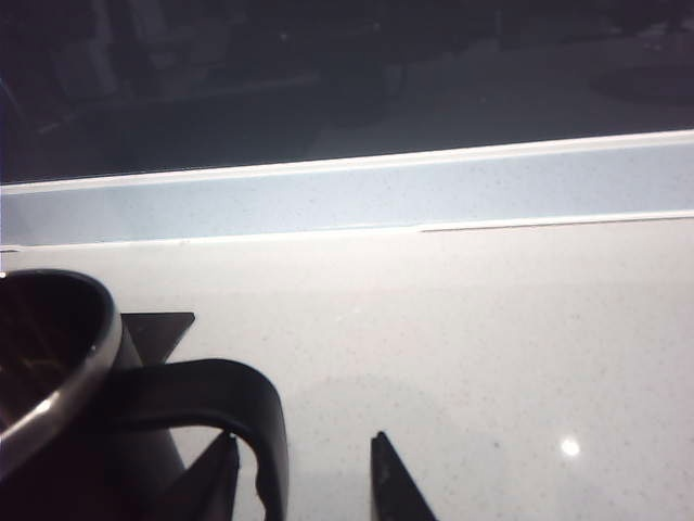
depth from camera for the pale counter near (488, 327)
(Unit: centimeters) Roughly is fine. Maybe 27 cm.
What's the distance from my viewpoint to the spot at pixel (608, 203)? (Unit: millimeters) 356 mm or so.
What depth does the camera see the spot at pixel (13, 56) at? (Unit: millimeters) 373 mm, roughly.
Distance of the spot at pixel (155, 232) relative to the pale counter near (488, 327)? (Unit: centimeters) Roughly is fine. 29 cm
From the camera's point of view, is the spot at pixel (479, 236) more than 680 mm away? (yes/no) No
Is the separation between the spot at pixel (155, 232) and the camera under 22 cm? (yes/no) No
